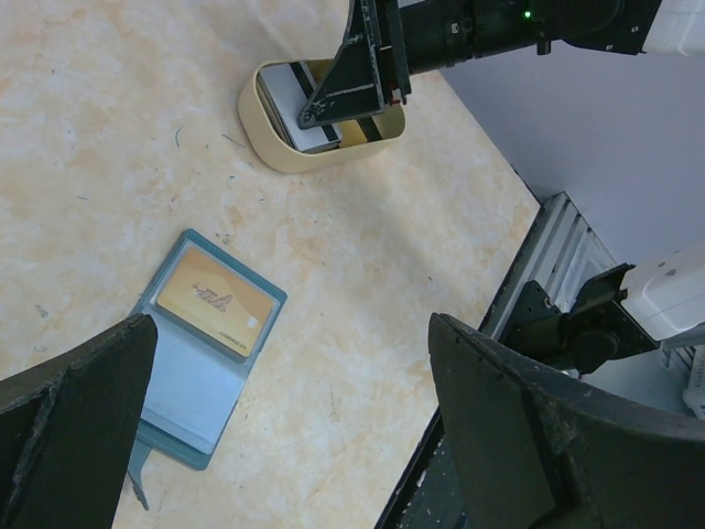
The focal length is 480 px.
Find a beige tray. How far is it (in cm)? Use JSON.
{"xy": [283, 159], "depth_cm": 44.6}
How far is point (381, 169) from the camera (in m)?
0.55
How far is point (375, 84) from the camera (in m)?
0.39
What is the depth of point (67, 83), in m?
0.38
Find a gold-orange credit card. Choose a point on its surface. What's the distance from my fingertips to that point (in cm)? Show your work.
Where the fingertips would meet: at (289, 326), depth ≈ 14.9 cm
Gold-orange credit card: at (208, 297), depth ≈ 37.9 cm
Forward = object depth - fingertip depth = 37.9 - 14.9 = 23.0 cm
Right of the fingertips ≈ -6.4 cm
Down from the fingertips ≈ 0.6 cm
Total distance = √(forward² + right² + down²) = √(23.0² + (-6.4)² + 0.6²) = 23.9 cm
